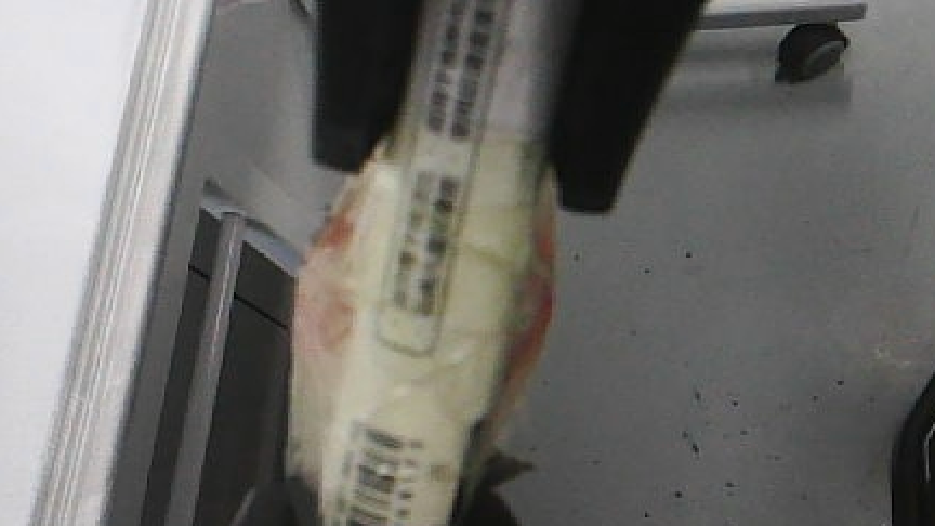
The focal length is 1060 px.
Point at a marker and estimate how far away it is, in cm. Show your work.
Pixel: (412, 325)
Edge pixels: (312, 251), (534, 328)
Span in the image = √((534 - 312)² + (328 - 251)²) = 235 px
True span ≈ 2.3 cm
Distance from the camera = focal length · true span / span in the image = 1060 · 2.3 / 235 = 10.4 cm
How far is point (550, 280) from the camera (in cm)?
10.7
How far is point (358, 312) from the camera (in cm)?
10.1
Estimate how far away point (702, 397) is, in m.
1.042
